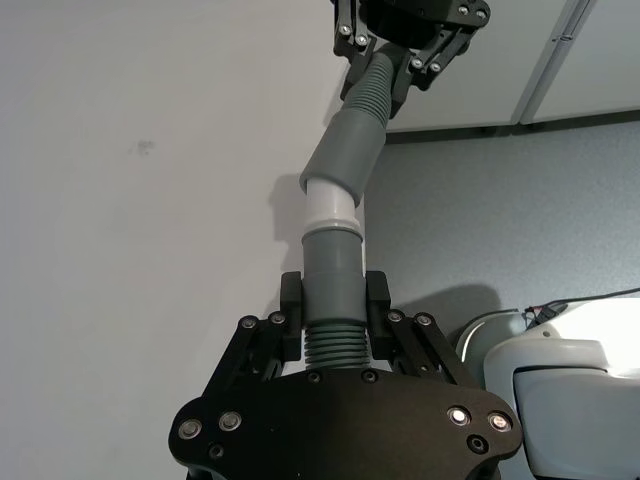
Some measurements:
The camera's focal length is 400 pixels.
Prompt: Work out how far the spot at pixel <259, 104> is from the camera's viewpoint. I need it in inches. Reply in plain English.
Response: 13.2 in, roughly.

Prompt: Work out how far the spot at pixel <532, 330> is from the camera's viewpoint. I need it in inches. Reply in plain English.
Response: 29.4 in, roughly.

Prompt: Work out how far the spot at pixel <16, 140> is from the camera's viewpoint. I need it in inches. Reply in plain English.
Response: 12.9 in, roughly.

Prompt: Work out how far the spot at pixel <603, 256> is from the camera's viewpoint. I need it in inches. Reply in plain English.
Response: 41.8 in, roughly.

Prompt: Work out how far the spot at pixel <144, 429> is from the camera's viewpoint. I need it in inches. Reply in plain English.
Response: 9.3 in, roughly.

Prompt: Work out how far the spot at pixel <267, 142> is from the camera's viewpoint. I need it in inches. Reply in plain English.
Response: 12.5 in, roughly.

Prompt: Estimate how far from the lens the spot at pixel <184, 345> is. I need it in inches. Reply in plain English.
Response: Looks like 10.0 in.

